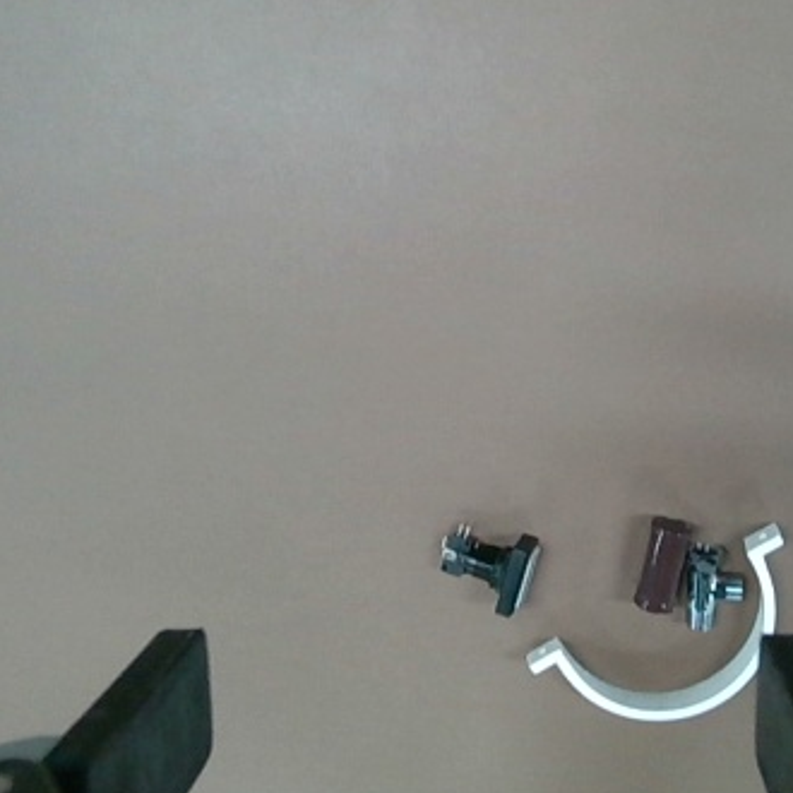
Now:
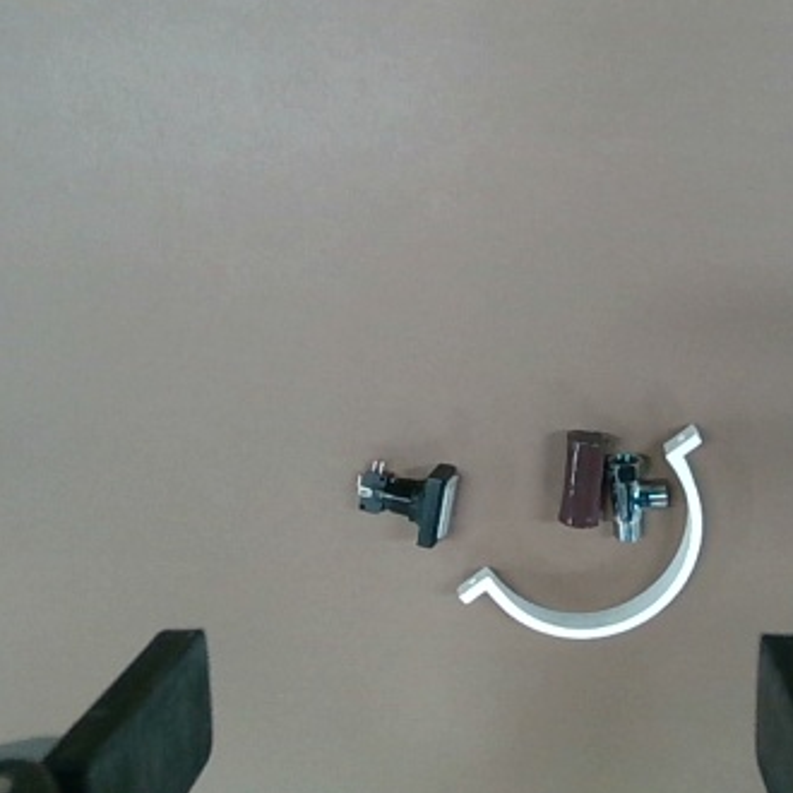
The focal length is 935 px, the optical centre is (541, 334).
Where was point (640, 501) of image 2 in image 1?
[716, 592]
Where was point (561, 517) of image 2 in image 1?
[636, 599]
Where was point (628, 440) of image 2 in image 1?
[710, 532]
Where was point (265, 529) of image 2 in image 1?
[346, 580]
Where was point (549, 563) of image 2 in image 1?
[618, 641]
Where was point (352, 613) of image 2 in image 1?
[420, 670]
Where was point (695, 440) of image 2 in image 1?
[777, 541]
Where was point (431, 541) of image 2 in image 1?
[509, 610]
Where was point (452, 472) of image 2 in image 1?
[535, 543]
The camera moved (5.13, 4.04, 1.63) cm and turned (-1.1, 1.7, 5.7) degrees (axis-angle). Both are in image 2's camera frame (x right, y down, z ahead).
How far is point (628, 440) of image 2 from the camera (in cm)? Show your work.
Same point in image 1: (710, 532)
Lens distortion: small
Without the rotation = (710, 532) rotated by (1.1, -1.7, -5.7) degrees = (699, 496)
Disparity in x = 699 - 628 = 71 px
Pixels from centre = 699 - 541 = 158 px
Depth = (focal length * move right - pixels from centre * move ahead) / disparity = (935 * 5.13 - 158 * 1.63) / 71 = (4796.55 - 257.54) / 71 = 4539.01 / 71 = 63.9 cm
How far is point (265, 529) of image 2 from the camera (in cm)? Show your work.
Same point in image 1: (346, 580)
Lens distortion: small
Without the rotation = (346, 580) rotated by (1.1, -1.7, -5.7) degrees = (343, 582)
Disparity in x = 343 - 265 = 78 px
Pixels from centre = 343 - 541 = -198 px
Depth = (focal length * move right - pixels from centre * move ahead) / disparity = (935 * 5.13 - (-198) * 1.63) / 78 = (4796.55 - (-322.74)) / 78 = 5119.29 / 78 = 65.6 cm
